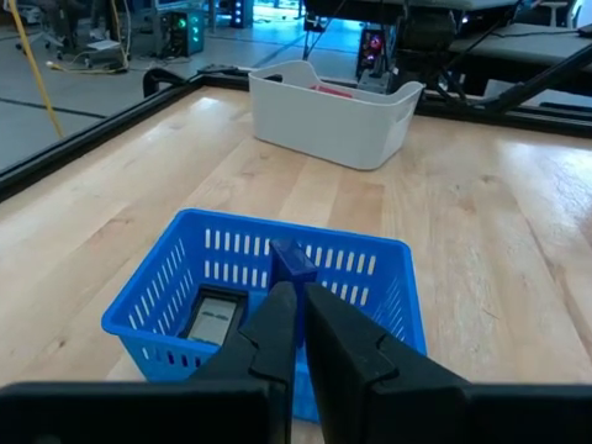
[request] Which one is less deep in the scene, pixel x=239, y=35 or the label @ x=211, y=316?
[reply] Looks like the label @ x=211, y=316.
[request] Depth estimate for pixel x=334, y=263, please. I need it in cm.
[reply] It's about 27.2cm away.
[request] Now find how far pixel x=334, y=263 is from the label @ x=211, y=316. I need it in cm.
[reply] The distance is about 8.9cm.
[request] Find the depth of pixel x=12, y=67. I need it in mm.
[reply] Approximately 3490mm.
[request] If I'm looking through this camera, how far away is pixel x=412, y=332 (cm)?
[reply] 19.6cm.
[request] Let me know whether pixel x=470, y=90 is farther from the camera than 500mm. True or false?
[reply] true
